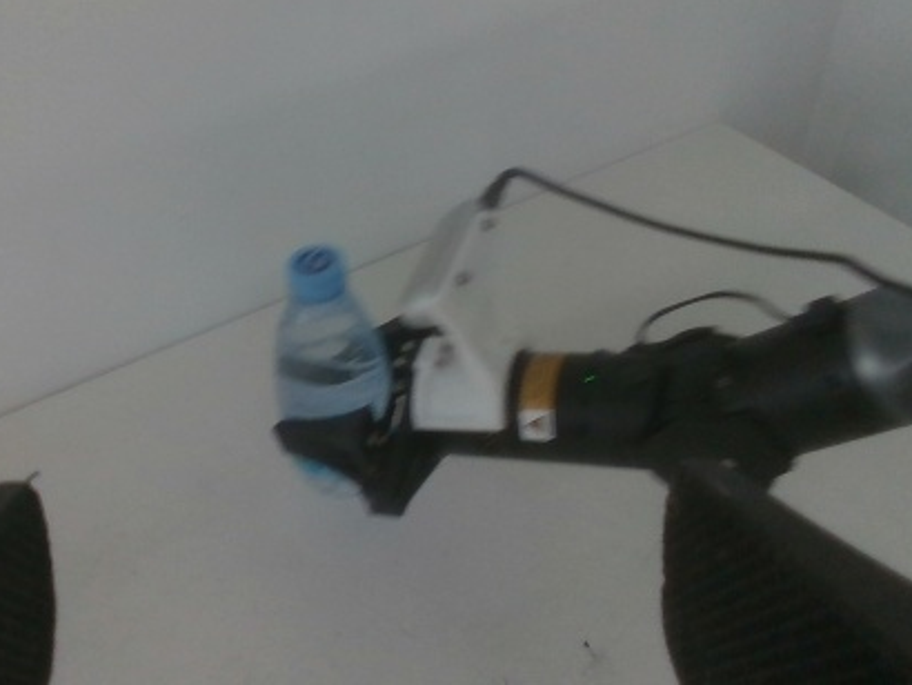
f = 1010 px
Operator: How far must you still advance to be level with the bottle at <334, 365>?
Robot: about 360 millimeters
